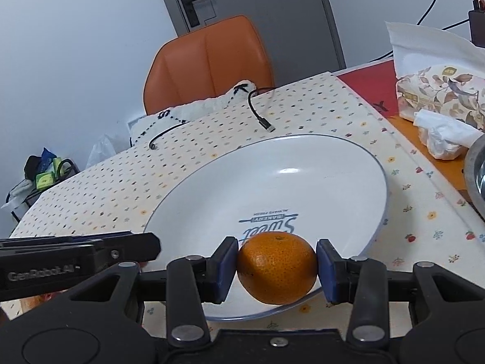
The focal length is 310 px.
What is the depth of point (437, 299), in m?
0.07
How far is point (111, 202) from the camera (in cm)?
41.8
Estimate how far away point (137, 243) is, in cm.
17.1
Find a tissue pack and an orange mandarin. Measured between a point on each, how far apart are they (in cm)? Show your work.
Tissue pack: at (452, 96), depth ≈ 27.5 cm
Orange mandarin: at (278, 268), depth ≈ 12.1 cm
Difference in the image plane ≈ 21.3 cm
Depth difference = 27.5 - 12.1 = 15.4 cm
Total distance = √(difference in the image plane² + depth difference²) = √(21.3² + 15.4²) = 26.3 cm
